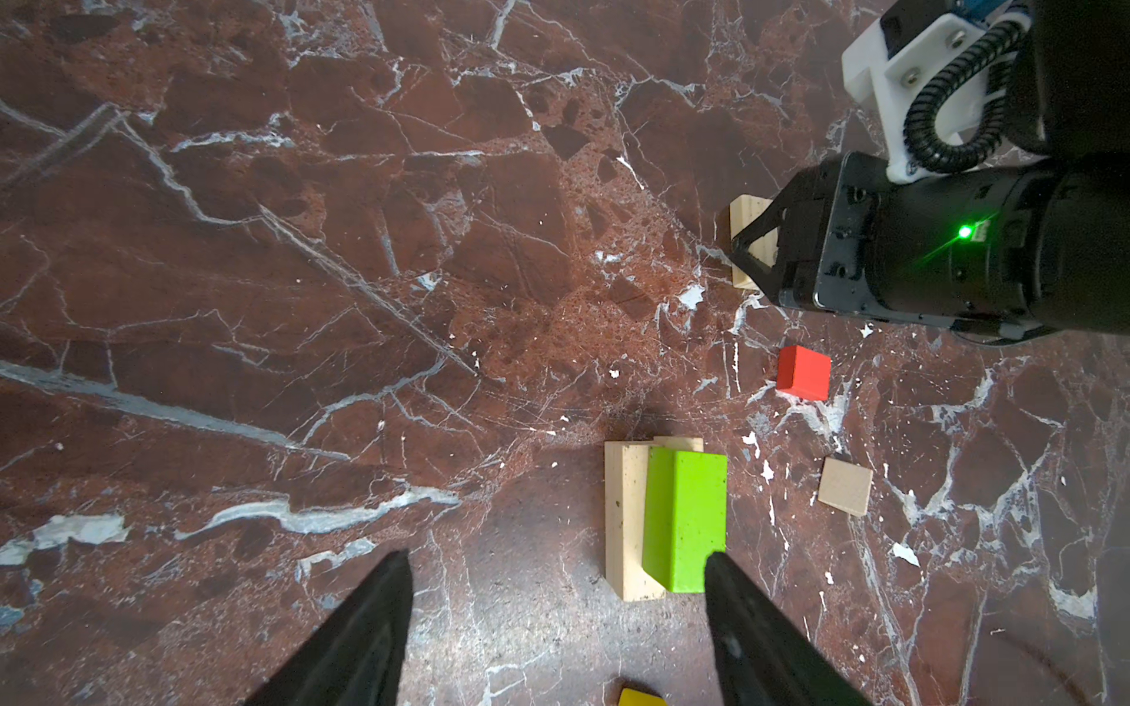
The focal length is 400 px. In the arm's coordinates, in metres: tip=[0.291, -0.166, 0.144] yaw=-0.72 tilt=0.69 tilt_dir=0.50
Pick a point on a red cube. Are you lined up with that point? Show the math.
Red cube: pixel (802, 369)
Spot straight below the gripper: (492, 494)
Offset right in the image: about 0.209 m
Offset up in the image: about 0.070 m
Image right, in the arm's axes = (cos(yaw), sin(yaw)) = (cos(-0.72), sin(-0.72)) = (0.752, -0.659)
Image up, in the arm's axes = (-sin(yaw), cos(yaw)) = (0.659, 0.752)
Move = offset right * image right + offset up * image up = 0.209 * (0.752, -0.659) + 0.070 * (0.659, 0.752) = (0.203, -0.085) m
Target = tip + move = (0.291, -0.166) + (0.203, -0.085) = (0.494, -0.251) m
Length of the move = sqrt(0.203^2 + (-0.085)^2) = 0.220 m
Lined up (within 0.02 m)? 0.220 >= 0.02, so no
